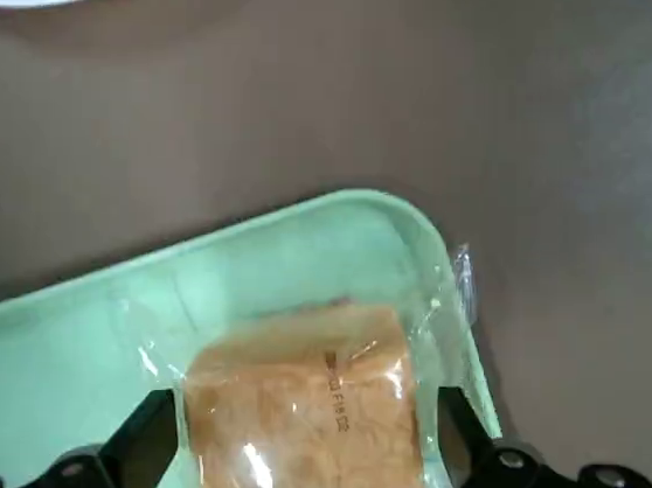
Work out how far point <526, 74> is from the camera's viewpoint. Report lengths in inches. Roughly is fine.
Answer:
7 inches.
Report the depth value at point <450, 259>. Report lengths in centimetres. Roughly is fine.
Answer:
18 centimetres.
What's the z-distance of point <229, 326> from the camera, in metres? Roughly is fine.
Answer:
0.18 metres.
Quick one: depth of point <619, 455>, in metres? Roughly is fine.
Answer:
0.19 metres.
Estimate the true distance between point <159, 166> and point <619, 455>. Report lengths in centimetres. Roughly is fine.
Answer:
22 centimetres.
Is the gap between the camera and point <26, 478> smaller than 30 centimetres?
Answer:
Yes.
